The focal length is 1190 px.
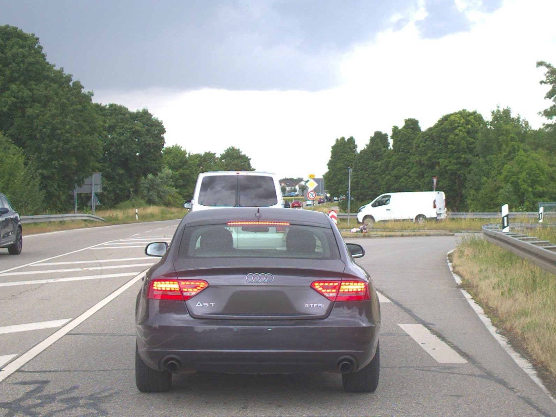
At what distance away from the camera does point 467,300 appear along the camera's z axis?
1721cm

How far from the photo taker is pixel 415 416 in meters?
8.24

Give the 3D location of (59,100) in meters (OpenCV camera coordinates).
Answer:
(-13.15, -6.43, 71.71)

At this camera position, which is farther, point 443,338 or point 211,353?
point 443,338

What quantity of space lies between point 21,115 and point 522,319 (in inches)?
2495

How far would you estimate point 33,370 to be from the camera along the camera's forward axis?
10294 mm

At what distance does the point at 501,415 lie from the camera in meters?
8.27

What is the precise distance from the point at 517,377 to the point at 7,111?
6895 cm

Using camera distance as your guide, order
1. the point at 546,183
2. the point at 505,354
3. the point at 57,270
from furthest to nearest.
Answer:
the point at 546,183 → the point at 57,270 → the point at 505,354

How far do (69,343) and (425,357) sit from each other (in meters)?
3.60

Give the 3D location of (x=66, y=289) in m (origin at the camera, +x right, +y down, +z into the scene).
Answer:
(-3.34, 1.28, 18.82)

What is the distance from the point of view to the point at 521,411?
8.40 m

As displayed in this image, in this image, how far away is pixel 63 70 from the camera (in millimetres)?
72608

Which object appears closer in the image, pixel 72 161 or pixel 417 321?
pixel 417 321

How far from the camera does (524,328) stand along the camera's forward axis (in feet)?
42.4

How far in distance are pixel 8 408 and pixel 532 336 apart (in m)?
5.92

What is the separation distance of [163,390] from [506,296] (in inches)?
335

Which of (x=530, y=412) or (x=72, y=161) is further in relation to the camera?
(x=72, y=161)

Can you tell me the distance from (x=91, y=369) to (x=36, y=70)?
63010mm

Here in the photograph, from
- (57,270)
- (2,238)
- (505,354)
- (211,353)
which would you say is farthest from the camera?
(2,238)

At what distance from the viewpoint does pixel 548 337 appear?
11864 mm

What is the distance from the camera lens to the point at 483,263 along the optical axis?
24192 mm

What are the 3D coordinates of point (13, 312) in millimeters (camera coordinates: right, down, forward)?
(-3408, 1325, 15326)
